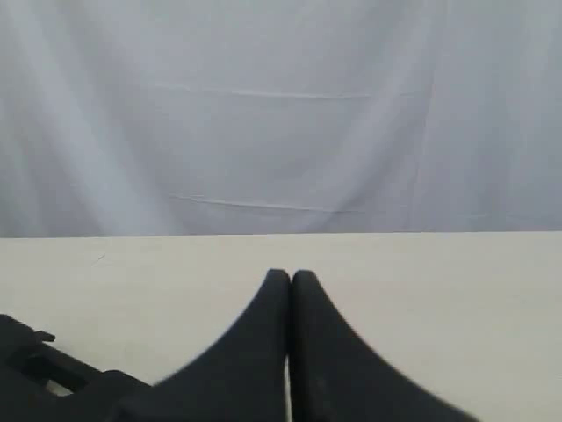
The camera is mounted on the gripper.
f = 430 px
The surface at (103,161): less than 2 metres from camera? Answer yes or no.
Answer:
Yes
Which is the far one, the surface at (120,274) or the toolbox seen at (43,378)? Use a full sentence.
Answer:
Of the surface at (120,274) and the toolbox seen at (43,378), the one with the larger depth is the surface at (120,274).
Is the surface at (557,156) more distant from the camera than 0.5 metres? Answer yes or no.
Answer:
Yes
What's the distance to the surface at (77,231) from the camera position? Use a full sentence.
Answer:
From the lens, the surface at (77,231) is about 1.130 metres away.
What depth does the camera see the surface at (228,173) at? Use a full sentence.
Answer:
From the viewpoint of this photo, the surface at (228,173) is 1.057 metres away.
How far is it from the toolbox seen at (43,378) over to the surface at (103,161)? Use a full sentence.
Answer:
The Euclidean distance from the toolbox seen at (43,378) to the surface at (103,161) measures 0.726 metres.
